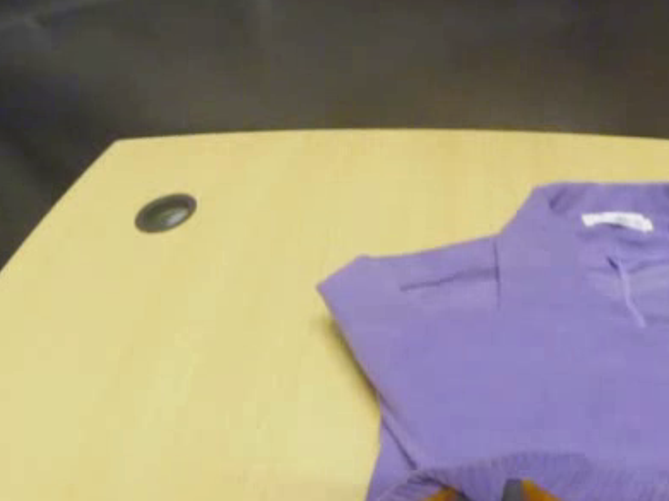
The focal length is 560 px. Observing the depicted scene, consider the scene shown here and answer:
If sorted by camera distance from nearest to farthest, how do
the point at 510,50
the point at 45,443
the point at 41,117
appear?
the point at 45,443
the point at 510,50
the point at 41,117

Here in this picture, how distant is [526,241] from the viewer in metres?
0.362

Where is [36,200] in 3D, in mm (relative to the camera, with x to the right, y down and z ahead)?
(-515, -94, 831)

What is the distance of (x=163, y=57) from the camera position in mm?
596

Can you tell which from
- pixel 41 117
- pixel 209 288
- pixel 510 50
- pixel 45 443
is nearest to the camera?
pixel 45 443

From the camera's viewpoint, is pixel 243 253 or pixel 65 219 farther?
pixel 65 219

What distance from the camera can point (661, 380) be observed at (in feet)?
0.784

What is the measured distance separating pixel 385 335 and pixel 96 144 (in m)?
0.610

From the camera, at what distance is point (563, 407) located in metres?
0.237

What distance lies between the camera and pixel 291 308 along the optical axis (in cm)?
36.5

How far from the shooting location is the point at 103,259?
1.500ft

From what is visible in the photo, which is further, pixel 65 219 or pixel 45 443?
pixel 65 219

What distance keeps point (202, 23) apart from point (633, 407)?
0.581 m

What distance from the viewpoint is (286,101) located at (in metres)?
0.595

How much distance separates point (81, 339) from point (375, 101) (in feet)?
1.285

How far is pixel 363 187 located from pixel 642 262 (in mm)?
259

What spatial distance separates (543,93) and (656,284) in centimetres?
28.5

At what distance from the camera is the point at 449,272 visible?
0.355 metres

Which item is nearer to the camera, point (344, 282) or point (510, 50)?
point (344, 282)

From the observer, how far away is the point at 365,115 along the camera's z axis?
0.581 meters

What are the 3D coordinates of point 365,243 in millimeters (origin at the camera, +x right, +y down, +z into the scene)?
(23, -6, 423)

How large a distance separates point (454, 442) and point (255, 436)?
113mm

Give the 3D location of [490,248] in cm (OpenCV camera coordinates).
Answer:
(10.7, -0.1, 36.8)
